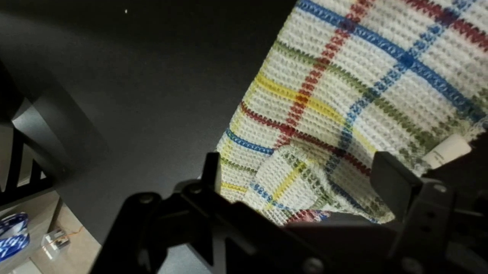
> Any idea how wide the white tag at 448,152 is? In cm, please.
1.1 centimeters
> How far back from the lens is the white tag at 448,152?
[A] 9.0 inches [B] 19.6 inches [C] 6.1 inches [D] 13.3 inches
[C] 6.1 inches
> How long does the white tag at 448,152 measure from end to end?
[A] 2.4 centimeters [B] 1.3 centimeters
[A] 2.4 centimeters
